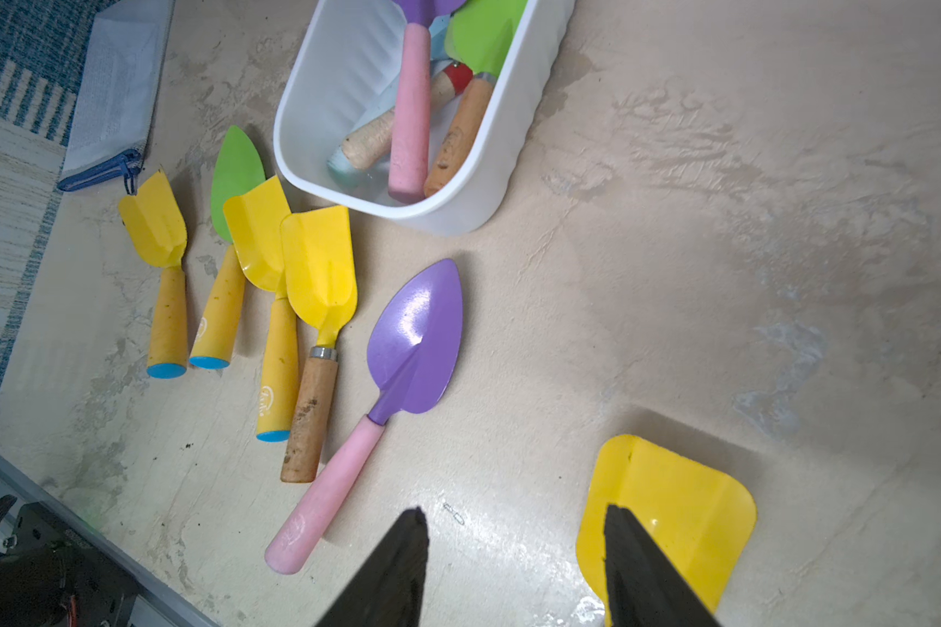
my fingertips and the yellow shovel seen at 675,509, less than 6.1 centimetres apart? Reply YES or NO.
NO.
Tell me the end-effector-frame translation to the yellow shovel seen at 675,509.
8.2 centimetres to the right, 7.6 centimetres down, 6.7 centimetres forward.
